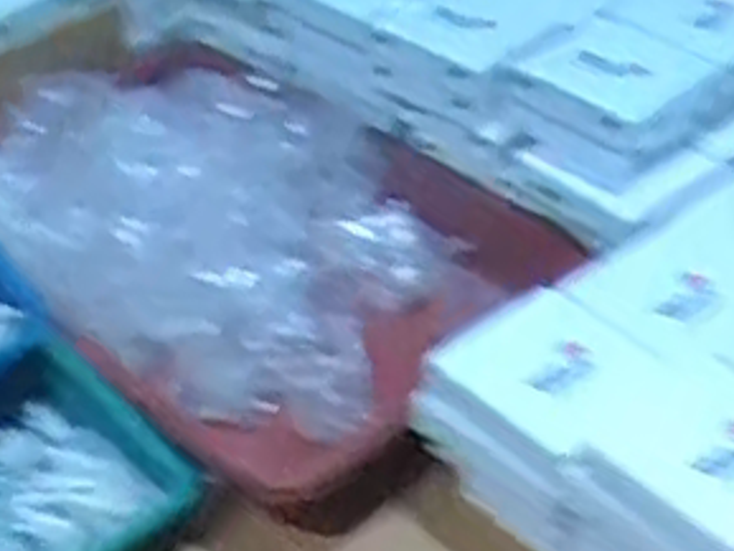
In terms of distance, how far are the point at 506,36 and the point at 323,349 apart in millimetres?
205

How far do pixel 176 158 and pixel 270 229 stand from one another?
6.6 centimetres

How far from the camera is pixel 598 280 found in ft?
2.360

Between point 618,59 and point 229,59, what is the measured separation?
10.37 inches

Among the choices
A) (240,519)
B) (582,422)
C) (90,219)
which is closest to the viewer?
(582,422)

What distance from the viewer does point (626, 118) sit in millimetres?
760

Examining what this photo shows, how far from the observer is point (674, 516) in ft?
1.911

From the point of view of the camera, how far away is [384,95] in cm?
83.9

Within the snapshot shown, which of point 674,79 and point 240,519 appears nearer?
point 240,519

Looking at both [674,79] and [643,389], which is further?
[674,79]

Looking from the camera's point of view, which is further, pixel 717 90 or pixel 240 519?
pixel 717 90

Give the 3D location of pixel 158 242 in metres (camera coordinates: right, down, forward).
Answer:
(-0.112, -0.018, 0.755)

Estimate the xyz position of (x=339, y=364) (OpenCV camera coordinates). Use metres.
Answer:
(-0.015, 0.047, 0.742)

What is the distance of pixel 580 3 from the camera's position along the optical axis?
2.695 feet

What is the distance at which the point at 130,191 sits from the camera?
2.513 ft

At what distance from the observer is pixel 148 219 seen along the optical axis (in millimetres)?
761

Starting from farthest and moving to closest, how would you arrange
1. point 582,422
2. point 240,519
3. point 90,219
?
point 90,219 → point 240,519 → point 582,422

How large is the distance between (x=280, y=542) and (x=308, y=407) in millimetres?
80

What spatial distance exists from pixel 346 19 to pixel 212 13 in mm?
116

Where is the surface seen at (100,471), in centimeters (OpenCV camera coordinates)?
(-12.8, 9.4, 67.1)

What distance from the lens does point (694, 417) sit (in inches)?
24.09

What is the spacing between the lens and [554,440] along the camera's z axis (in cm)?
62.5

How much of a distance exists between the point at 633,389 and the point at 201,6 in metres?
0.421
